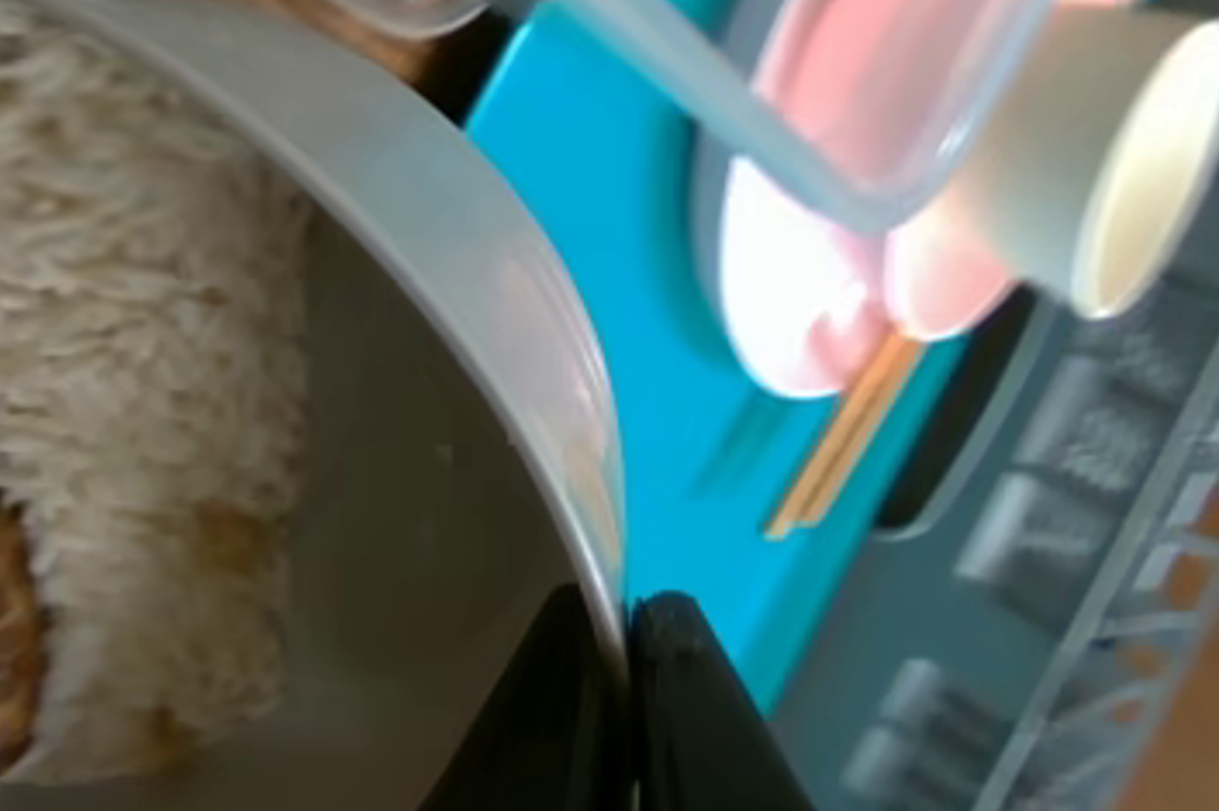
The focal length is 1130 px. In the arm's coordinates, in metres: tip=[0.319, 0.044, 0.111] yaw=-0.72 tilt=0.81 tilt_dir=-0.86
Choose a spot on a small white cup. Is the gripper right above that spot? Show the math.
Small white cup: pixel (1068, 205)
Where the gripper would land: (23, 160)
Error right in the picture: about 0.183 m
Error up in the picture: about -0.046 m
Picture right, in the arm's axes = (cos(yaw), sin(yaw)) = (cos(-0.72), sin(-0.72)) = (0.752, -0.659)
Picture up, in the arm's axes = (-sin(yaw), cos(yaw)) = (0.659, 0.752)
Move = error right * picture right + error up * picture up = 0.183 * (0.752, -0.659) + (-0.046) * (0.659, 0.752) = (0.107, -0.155) m
New position = tip + move = (0.319, 0.044) + (0.107, -0.155) = (0.426, -0.111) m
Distance to move = sqrt(0.107^2 + (-0.155)^2) = 0.188 m
Lined up (within 0.02 m)? 0.188 >= 0.02, so no
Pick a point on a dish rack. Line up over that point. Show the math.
Dish rack: pixel (1020, 616)
Where the gripper would land: (23, 160)
Error right in the picture: about 0.276 m
Error up in the picture: about -0.272 m
Picture right, in the arm's axes = (cos(yaw), sin(yaw)) = (cos(-0.72), sin(-0.72)) = (0.752, -0.659)
Picture up, in the arm's axes = (-sin(yaw), cos(yaw)) = (0.659, 0.752)
Move = error right * picture right + error up * picture up = 0.276 * (0.752, -0.659) + (-0.272) * (0.659, 0.752) = (0.028, -0.386) m
New position = tip + move = (0.319, 0.044) + (0.028, -0.386) = (0.347, -0.342) m
Distance to move = sqrt(0.028^2 + (-0.386)^2) = 0.387 m
Lined up before the move (within 0.02 m)? 0.387 >= 0.02, so no
